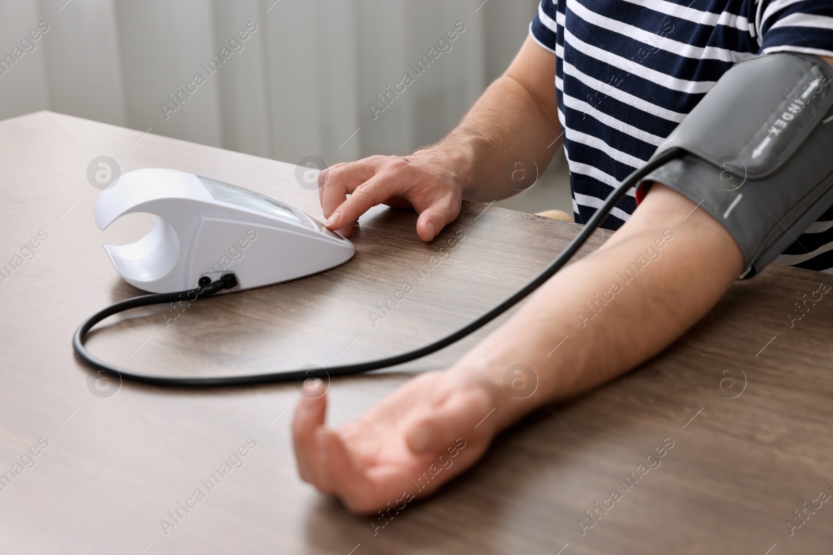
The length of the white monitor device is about 16 centimetres.
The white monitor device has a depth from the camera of 66 centimetres.
